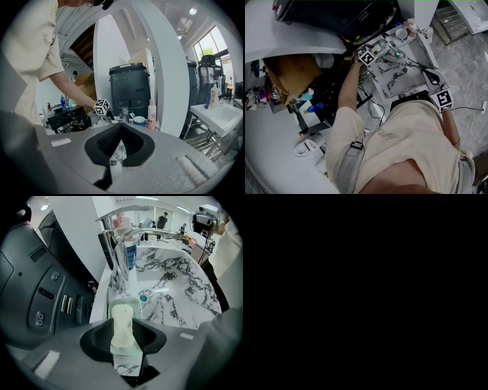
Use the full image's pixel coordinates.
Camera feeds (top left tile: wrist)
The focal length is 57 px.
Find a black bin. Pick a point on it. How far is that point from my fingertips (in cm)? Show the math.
Where the fingertips would meet: pixel (117, 122), depth ≈ 10.7 cm
Black bin: pixel (128, 90), depth ≈ 69.2 cm
Forward = object depth - fingertip depth = 69.2 - 10.7 = 58.5 cm
Right of the fingertips ≈ 9.6 cm
Down from the fingertips ≈ -10.9 cm
Straight-line distance = sqrt(forward^2 + right^2 + down^2) = sqrt(58.5^2 + 9.6^2 + (-10.9)^2) = 60.3 cm
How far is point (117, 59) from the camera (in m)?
1.391
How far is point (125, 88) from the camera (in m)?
0.696
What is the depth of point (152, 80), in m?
1.455
